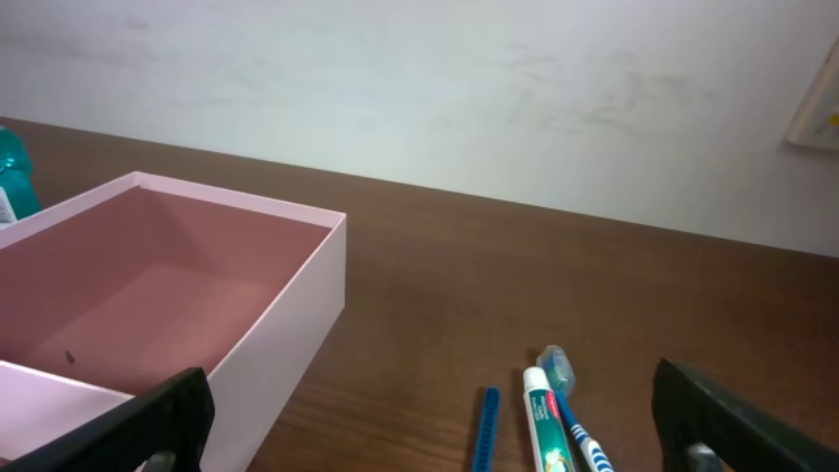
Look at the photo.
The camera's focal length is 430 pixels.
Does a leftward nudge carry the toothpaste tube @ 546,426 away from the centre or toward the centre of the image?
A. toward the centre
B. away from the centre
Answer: A
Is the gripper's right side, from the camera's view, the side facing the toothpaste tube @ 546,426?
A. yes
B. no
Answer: A
